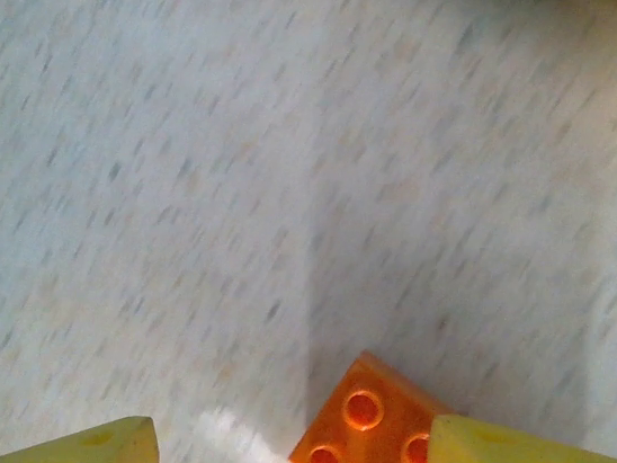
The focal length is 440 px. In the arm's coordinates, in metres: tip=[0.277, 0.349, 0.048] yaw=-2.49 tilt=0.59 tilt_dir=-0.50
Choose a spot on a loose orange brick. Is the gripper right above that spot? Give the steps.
Loose orange brick: at (374, 451)
Going straight down, the gripper lands at: (311, 417)
Gap right in the picture ≈ 0.015 m
Gap up in the picture ≈ -0.007 m
Picture right, in the arm's axes = (cos(yaw), sin(yaw)) = (cos(-2.49), sin(-2.49)) = (-0.795, -0.606)
Picture up, in the arm's axes = (-sin(yaw), cos(yaw)) = (0.606, -0.795)
Move = gap right × picture right + gap up × picture up = 0.015 × (-0.795, -0.606) + (-0.007) × (0.606, -0.795) = (-0.016, -0.004) m
Goal = tip + move = (0.277, 0.349) + (-0.016, -0.004) = (0.261, 0.345) m
Length of the move = √((-0.016)² + (-0.004)²) = 0.016 m
Lined up (within 0.02 m)? 0.016 < 0.02, so yes
